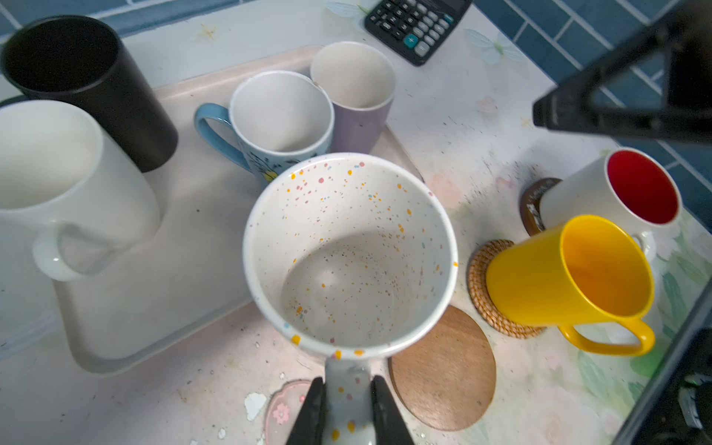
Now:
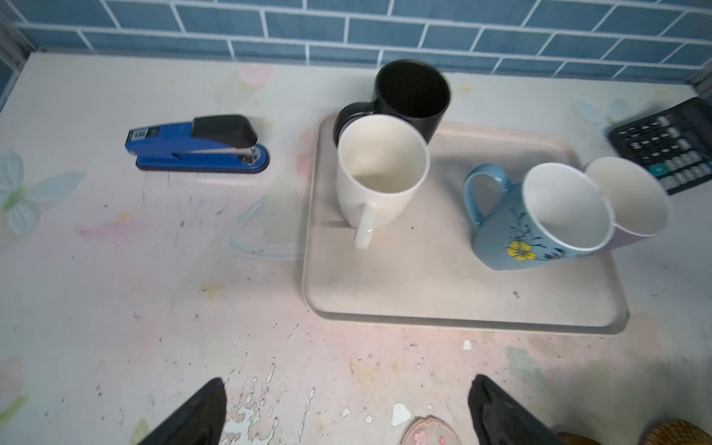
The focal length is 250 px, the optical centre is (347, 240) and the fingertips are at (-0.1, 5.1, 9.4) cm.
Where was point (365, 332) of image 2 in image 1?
[184, 349]
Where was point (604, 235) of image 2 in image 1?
[328, 124]
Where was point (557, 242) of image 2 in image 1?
[280, 154]
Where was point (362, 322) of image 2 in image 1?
[174, 342]
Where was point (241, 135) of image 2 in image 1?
out of view
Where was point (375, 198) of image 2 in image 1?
[44, 213]
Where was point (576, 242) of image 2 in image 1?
[305, 144]
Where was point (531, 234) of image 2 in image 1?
[260, 158]
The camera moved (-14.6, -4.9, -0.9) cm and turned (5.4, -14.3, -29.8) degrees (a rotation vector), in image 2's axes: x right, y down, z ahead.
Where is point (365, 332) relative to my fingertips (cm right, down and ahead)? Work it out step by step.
In image 1: (184, 349)
Lens distortion: small
With the camera's turn undone = (184, 349) rotated by (-5.4, 14.3, 29.8) degrees = (224, 288)
Disparity in x = 224 - 365 = -141 px
Pixels from centre = 224 - 347 = -123 px
Depth = (focal length * move right - pixels from centre * move ahead) / disparity = (250 * (-14.6) - (-123) * (-0.9)) / (-141) = (-3650 - 110.7) / (-141) = -3760.7 / (-141) = 26.7 cm
Right of the camera: about 2.0 cm
Down from the camera: about 9.1 cm
From the fingertips = (right, down, depth) - fingertips = (2.0, 9.1, 26.7) - (-0.1, 5.1, 9.4) = (2.1, 4.0, 17.3) cm
Between the fingers? no
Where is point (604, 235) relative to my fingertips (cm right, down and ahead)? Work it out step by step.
In image 1: (328, 124)
Lens distortion: small
With the camera's turn undone = (328, 124) rotated by (-5.4, 14.3, 29.8) degrees = (443, 168)
Disparity in x = 443 - 604 = -161 px
Pixels from centre = 443 - 347 = 96 px
Depth = (focal length * move right - pixels from centre * move ahead) / disparity = (250 * (-14.6) - 96 * (-0.9)) / (-161) = (-3650 - (-86.4)) / (-161) = -3563.6 / (-161) = 22.1 cm
Right of the camera = (x - centre x) * depth / focal length = (604 - 347) * 22.1 / 250 = 22.7 cm
Down from the camera = (y - centre y) * depth / focal length = (235 - 240) * 22.1 / 250 = -0.4 cm
From the fingertips = (right, down, depth) - fingertips = (22.7, -0.4, 22.1) - (-0.1, 5.1, 9.4) = (22.8, -5.5, 12.7) cm
Between the fingers? no
